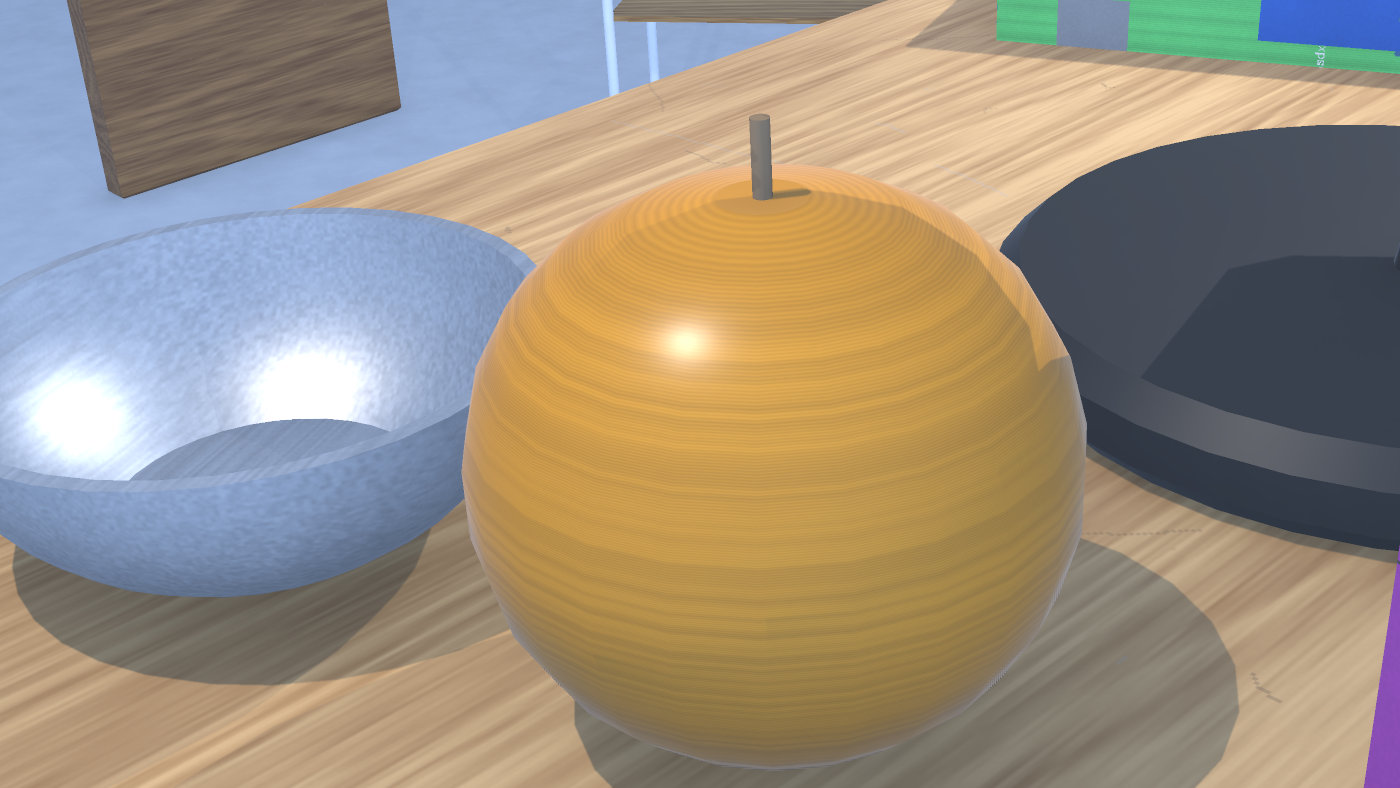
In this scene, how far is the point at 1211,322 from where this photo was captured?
31.5 centimetres

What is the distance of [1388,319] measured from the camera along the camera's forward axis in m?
0.313

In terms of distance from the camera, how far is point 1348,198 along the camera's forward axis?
35.9 centimetres

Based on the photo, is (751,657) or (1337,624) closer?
(751,657)

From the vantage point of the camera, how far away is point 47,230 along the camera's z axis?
2.074 metres

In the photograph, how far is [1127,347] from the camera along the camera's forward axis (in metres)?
0.309

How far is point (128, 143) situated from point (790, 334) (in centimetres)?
205.3

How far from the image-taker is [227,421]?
330 millimetres

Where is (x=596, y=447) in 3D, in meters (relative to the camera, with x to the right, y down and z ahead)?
(-0.012, 0.006, 0.209)

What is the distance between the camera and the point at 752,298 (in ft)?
0.686

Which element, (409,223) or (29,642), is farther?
(409,223)

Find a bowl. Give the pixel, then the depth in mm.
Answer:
(244, 392), 333 mm

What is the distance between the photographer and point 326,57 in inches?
89.53

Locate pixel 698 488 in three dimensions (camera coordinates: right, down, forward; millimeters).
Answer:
(0, 10, 204)

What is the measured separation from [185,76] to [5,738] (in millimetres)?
2000

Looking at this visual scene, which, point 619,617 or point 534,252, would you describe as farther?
point 534,252

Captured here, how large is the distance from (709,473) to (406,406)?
5.29 inches

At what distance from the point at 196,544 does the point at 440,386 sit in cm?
7.6
